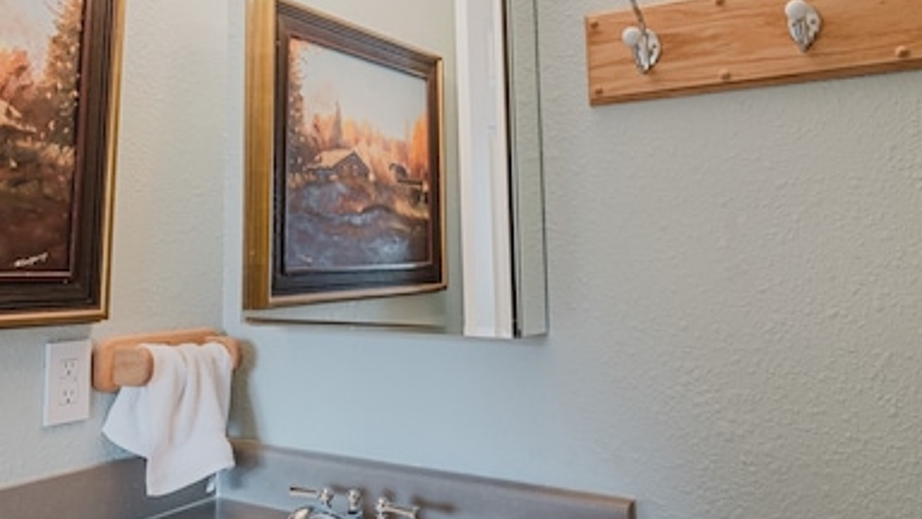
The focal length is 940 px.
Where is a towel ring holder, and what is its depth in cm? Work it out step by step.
Location: (140, 361)
Edges: (92, 368), (236, 339)
Size in the image = √((236 − 92)² + (368 − 339)²) = 147 px
Physical size ≈ 21.2 cm
Depth = focal length × physical size / size in the image = 940 × 21.2 / 147 = 135.6 cm
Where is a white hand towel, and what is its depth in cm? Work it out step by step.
Location: (178, 416)
Edges: (154, 493), (198, 344)
Size in the image = √((198 − 154)² + (493 − 344)²) = 155 px
Physical size ≈ 23.1 cm
Depth = focal length × physical size / size in the image = 940 × 23.1 / 155 = 140.1 cm
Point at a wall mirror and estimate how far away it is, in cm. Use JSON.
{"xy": [397, 126], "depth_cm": 138.4}
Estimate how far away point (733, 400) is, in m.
1.138
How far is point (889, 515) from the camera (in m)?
1.048
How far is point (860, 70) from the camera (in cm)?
109.4
